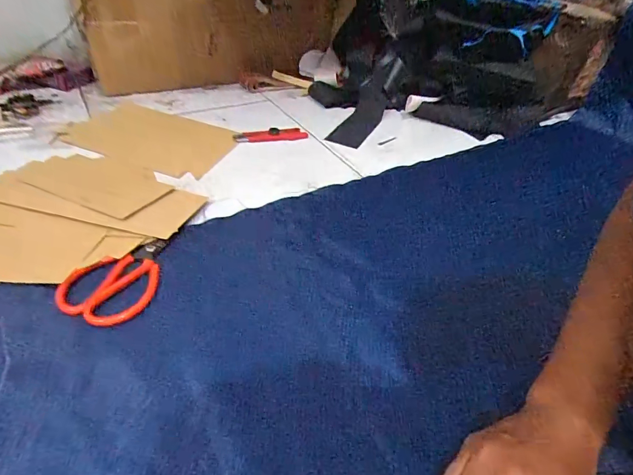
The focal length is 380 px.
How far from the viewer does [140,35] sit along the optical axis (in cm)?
92.6

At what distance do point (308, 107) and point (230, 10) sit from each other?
276 mm

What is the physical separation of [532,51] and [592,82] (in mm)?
213

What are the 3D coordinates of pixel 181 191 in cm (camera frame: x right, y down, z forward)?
(-22.3, -7.6, 62.4)

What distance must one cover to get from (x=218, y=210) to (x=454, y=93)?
25.41 inches

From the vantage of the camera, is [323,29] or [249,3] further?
[323,29]

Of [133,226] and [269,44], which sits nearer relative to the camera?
[133,226]

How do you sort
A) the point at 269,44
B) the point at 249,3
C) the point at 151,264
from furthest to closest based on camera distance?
the point at 269,44 > the point at 249,3 > the point at 151,264

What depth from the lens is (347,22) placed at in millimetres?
1000

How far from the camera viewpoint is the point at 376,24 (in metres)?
1.022

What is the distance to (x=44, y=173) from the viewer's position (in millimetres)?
641

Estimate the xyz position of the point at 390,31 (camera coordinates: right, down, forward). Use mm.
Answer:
(209, -579, 1063)

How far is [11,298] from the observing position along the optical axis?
42.9 centimetres

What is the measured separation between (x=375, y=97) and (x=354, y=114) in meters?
0.068

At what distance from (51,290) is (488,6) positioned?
106.4cm

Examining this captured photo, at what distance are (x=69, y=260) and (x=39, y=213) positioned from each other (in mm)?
91

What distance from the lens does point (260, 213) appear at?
0.613m

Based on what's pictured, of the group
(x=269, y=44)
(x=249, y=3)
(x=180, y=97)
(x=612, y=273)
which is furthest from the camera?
(x=269, y=44)

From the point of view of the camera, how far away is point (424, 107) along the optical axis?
2.964 ft

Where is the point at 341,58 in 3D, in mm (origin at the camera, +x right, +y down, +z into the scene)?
(72, -516, 1092)

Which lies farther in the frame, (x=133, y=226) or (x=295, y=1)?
(x=295, y=1)

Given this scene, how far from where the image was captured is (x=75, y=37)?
0.951 m

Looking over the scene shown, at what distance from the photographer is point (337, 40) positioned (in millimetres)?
1066
